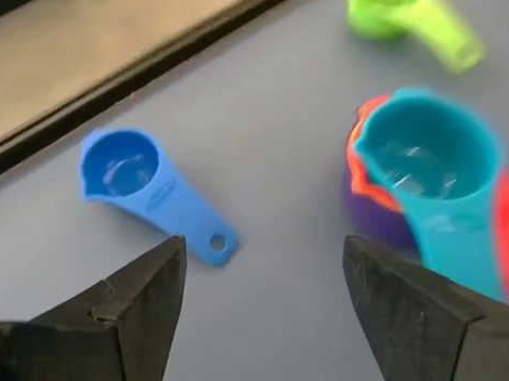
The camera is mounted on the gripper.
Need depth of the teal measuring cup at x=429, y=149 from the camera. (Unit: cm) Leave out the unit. 22.0
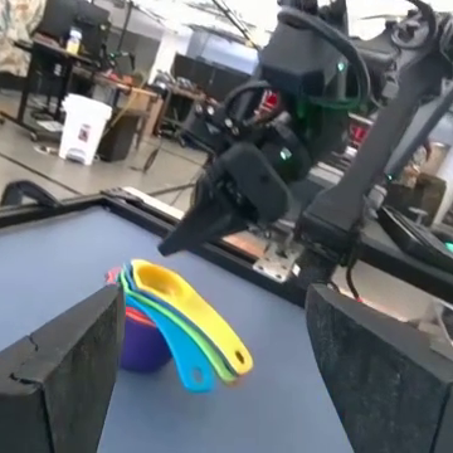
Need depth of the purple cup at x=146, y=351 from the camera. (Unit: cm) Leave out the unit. 33.5
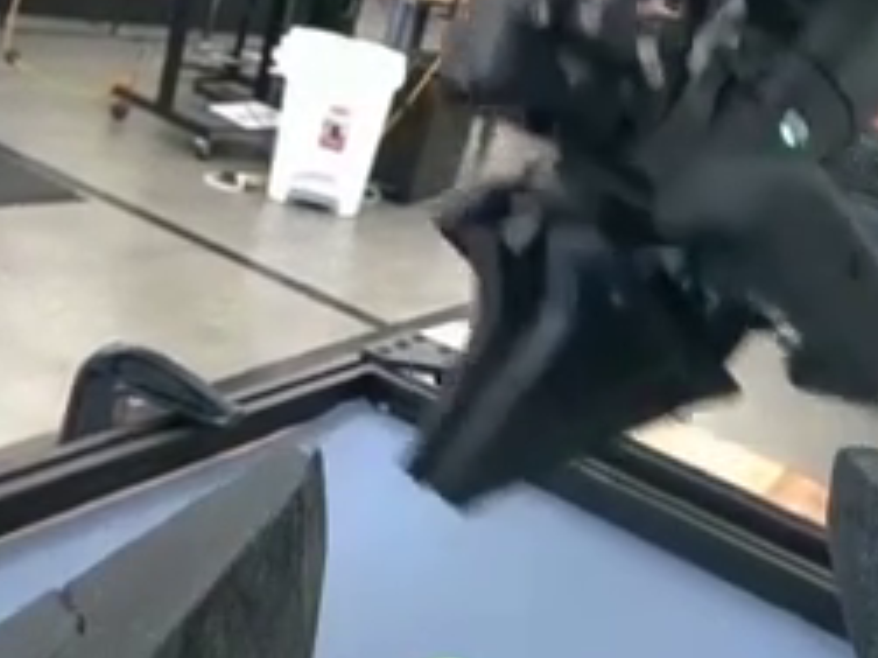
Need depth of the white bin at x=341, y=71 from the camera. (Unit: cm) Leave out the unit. 397.6
